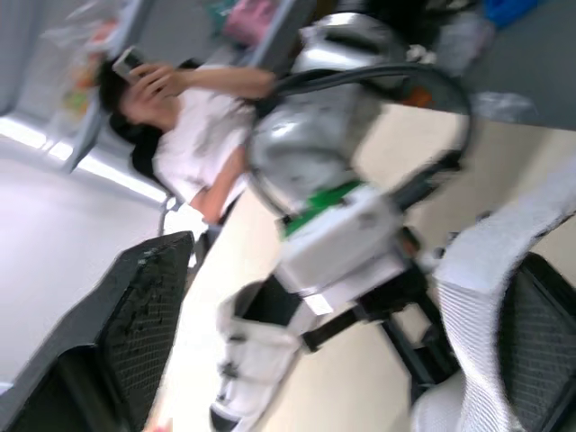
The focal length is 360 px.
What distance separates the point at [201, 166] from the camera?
120.5 cm

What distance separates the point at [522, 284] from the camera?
6.9 cm

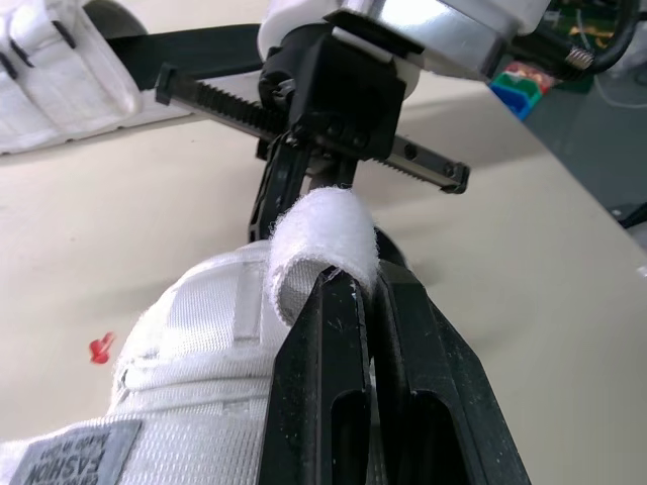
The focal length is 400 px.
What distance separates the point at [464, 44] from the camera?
10.0 cm

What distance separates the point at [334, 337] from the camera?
6.5 cm

